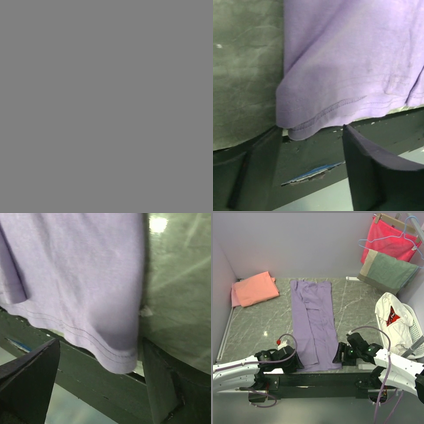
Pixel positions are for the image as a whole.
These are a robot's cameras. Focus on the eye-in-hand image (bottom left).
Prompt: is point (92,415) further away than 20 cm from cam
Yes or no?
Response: yes

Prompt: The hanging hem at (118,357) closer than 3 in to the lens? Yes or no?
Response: no

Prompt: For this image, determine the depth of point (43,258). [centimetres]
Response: That's 16.3 cm.

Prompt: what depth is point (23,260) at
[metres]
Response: Estimated at 0.183 m.

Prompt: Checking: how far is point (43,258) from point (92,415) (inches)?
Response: Somewhere around 10.2 in.

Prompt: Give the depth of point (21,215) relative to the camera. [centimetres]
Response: It's 15.0 cm away.

